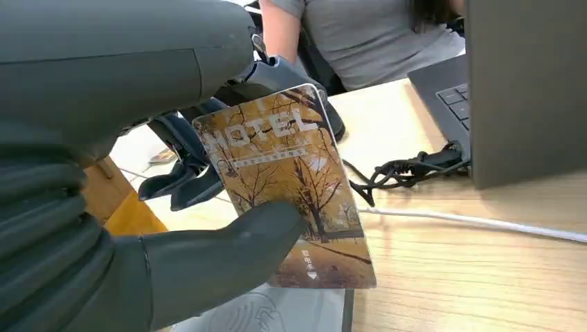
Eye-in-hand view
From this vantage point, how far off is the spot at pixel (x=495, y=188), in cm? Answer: 16.4
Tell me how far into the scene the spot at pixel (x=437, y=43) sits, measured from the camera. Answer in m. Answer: 0.581
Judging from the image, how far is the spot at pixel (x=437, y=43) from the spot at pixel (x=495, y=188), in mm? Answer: 517
